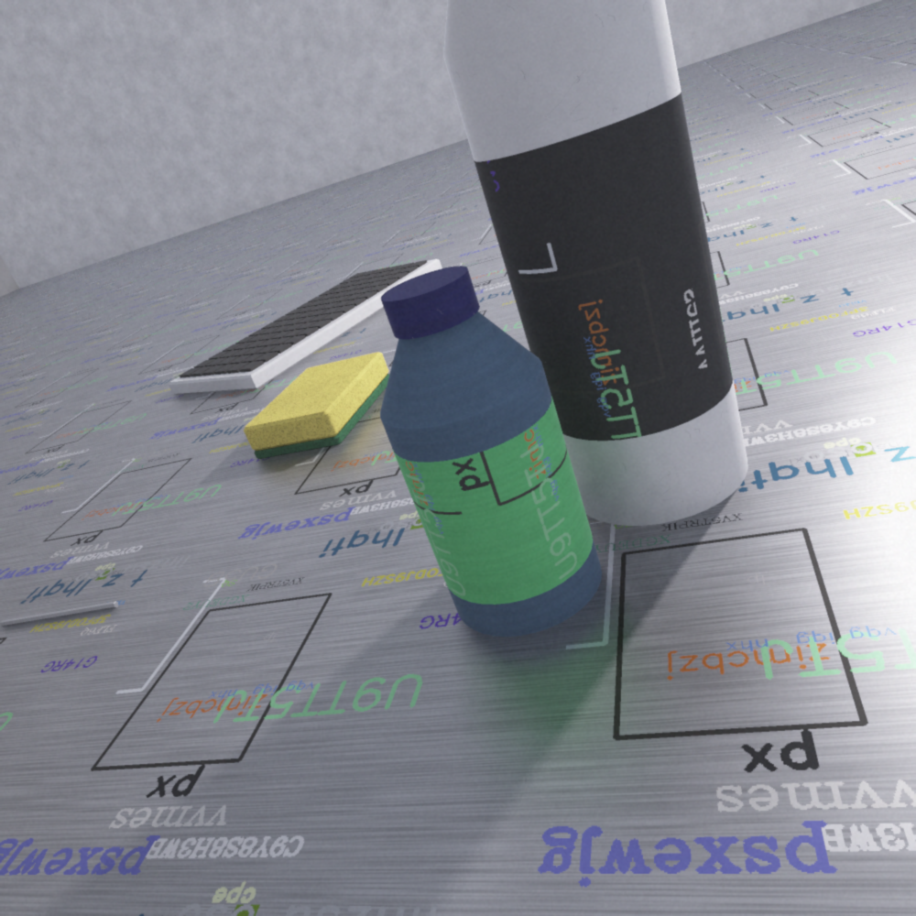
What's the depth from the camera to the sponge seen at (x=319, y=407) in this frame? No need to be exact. The depth is 50cm.
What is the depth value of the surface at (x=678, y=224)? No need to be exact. It's 27cm away.
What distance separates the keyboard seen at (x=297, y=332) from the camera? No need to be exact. Close to 76cm.
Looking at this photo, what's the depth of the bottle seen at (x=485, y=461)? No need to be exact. I'd say 25cm.
